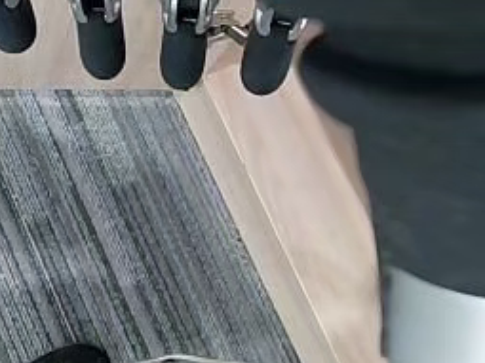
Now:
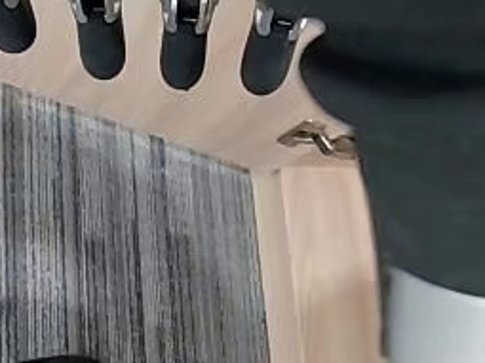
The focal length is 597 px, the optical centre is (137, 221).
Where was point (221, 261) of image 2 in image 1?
[175, 195]
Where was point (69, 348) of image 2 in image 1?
[53, 342]
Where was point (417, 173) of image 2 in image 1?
on the gripper
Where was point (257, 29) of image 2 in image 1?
on the gripper
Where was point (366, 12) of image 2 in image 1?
on the gripper
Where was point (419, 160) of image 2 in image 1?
on the gripper
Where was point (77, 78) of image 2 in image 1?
out of view
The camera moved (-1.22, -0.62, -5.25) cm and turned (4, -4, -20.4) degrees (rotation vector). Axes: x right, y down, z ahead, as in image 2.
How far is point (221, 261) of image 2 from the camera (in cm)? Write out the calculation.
In image 1: (175, 195)
Lens distortion: small
Without the rotation = (175, 195) rotated by (-4, 4, 20.4) degrees = (216, 258)
Disparity in x = 216 − 221 = -5 px, too small to triangulate
Depth ≈ 65.2 cm
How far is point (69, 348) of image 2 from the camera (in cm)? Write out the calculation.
In image 1: (53, 342)
Lens distortion: small
Without the rotation = (53, 342) rotated by (-4, 4, 20.4) degrees = (49, 354)
Disparity in x = 49 − 69 = -20 px
Pixels from centre = 49 − 137 = -88 px
Depth = (focal length × move right − pixels from centre × move ahead) ÷ disparity = (597 × (-1.22) − (-88) × (-5.25)) ÷ (-20) = (-728.34 − 462) ÷ (-20) = -1190.34 ÷ (-20) = 59.5 cm
